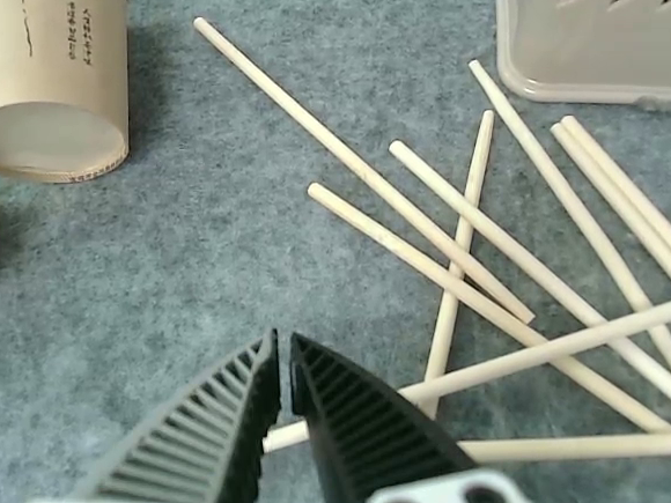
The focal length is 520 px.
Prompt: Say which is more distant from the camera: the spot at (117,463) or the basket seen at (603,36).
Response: the basket seen at (603,36)

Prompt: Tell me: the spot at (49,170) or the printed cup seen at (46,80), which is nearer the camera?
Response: the printed cup seen at (46,80)

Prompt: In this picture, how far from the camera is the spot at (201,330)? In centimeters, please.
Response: 19.0 cm

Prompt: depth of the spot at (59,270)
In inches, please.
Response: 8.0 in

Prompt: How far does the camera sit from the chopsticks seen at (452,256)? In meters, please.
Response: 0.189 m

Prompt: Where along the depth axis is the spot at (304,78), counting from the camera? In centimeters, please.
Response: 23.3 cm

